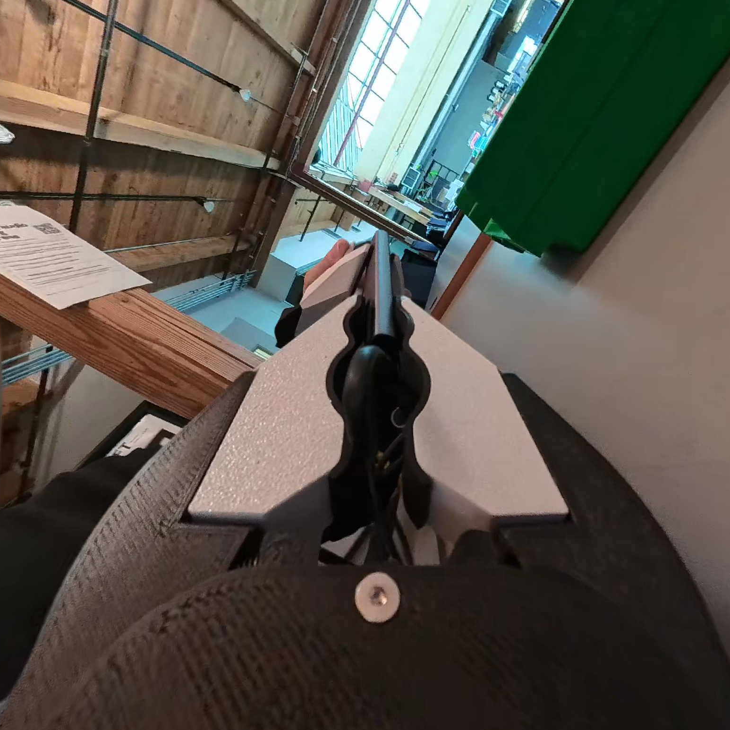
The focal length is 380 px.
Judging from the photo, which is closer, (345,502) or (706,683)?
(706,683)

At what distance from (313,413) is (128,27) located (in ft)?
12.535

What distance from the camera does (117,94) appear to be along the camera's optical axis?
277.2 cm

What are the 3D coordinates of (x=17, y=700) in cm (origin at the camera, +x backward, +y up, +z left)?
(-4.9, -3.8, 4.0)

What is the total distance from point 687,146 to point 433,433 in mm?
265

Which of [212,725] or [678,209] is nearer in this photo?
[212,725]

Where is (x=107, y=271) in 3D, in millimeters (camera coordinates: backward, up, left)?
(-1050, 263, 704)

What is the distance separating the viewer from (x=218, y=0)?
3011mm

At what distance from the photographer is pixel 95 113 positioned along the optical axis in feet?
7.501

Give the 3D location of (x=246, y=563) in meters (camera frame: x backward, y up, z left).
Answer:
(-0.064, -0.031, 0.019)

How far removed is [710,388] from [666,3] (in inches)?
9.70

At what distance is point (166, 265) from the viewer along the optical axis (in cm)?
411.2

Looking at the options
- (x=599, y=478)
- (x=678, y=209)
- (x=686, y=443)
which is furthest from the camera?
(x=678, y=209)

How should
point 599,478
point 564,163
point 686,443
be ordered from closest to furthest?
point 599,478 < point 686,443 < point 564,163

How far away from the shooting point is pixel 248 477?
0.072 metres

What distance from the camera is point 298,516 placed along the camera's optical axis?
0.070m

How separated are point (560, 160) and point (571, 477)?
25.4 cm

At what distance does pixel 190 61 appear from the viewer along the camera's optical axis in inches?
123.27

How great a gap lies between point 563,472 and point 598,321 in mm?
170

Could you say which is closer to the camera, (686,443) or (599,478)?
(599,478)

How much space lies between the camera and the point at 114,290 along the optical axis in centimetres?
100.3

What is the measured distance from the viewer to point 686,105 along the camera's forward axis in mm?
223
